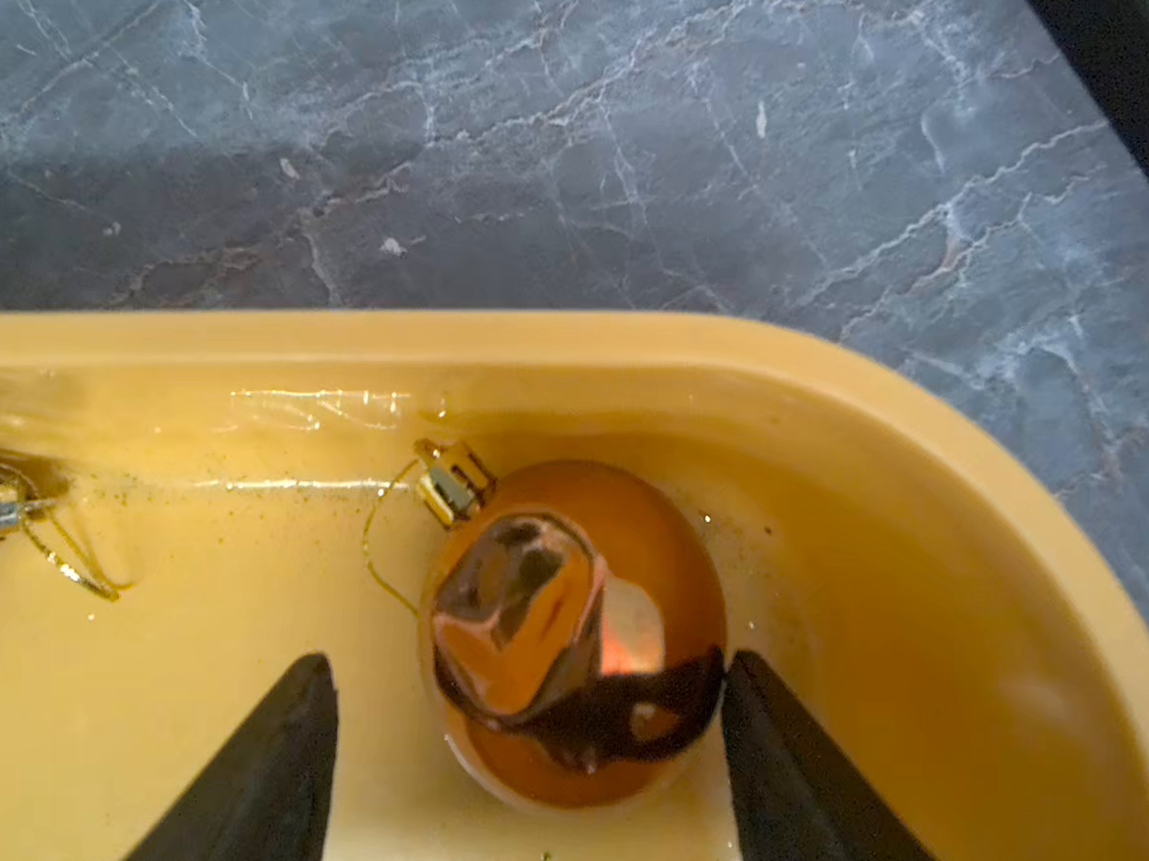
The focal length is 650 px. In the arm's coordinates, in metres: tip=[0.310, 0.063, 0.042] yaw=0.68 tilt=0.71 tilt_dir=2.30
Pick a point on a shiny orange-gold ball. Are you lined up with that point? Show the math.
Shiny orange-gold ball: at (576, 627)
Going straight down, the gripper lands at: (568, 711)
Offset right in the picture ≈ 0.001 m
Offset up in the picture ≈ 0.013 m
Picture right, in the arm's axes = (cos(yaw), sin(yaw)) = (cos(0.68), sin(0.68)) = (0.778, 0.629)
Picture up, in the arm's axes = (-sin(yaw), cos(yaw)) = (-0.629, 0.778)
Move = offset right × picture right + offset up × picture up = 0.001 × (0.778, 0.629) + 0.013 × (-0.629, 0.778) = (-0.007, 0.011) m
Goal = tip + move = (0.310, 0.063) + (-0.007, 0.011) = (0.303, 0.074) m
Distance to move = √((-0.007)² + 0.011²) = 0.013 m
Lined up (within 0.02 m)? 0.013 < 0.02, so yes
